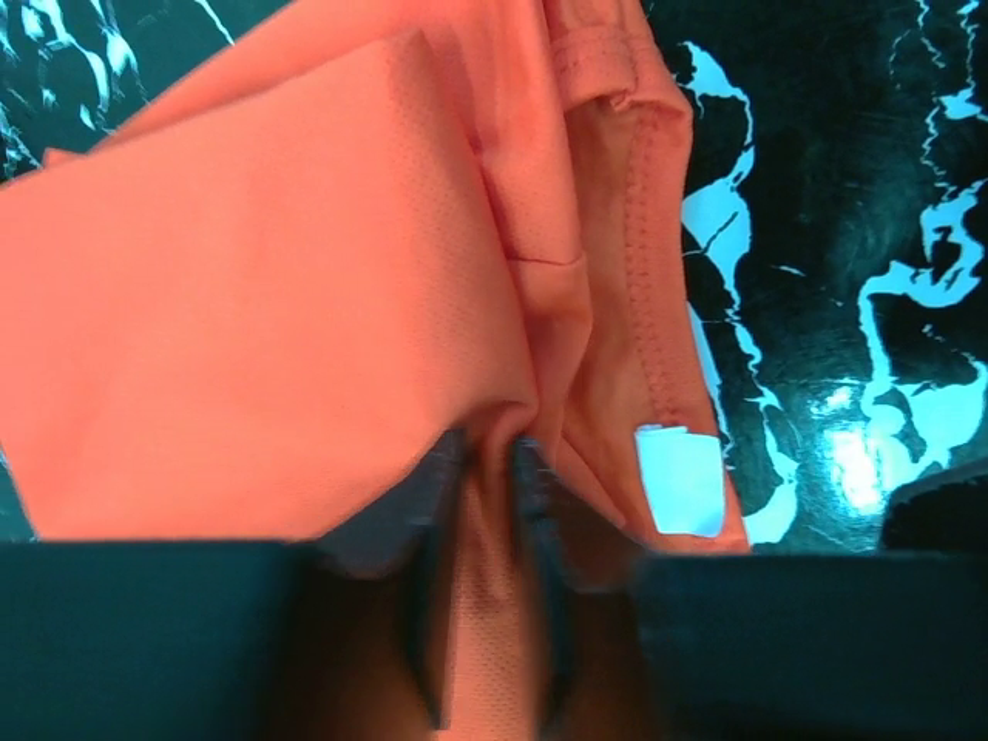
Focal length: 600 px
When listing objects in order starting from the image's left edge, does the small white label seen at (681,463) come before or after the gripper?
after

Seen from the wrist camera, if the arm fetches the small white label seen at (681,463) and brings it back to the gripper's starting point, is the trip out a move to the left?
no

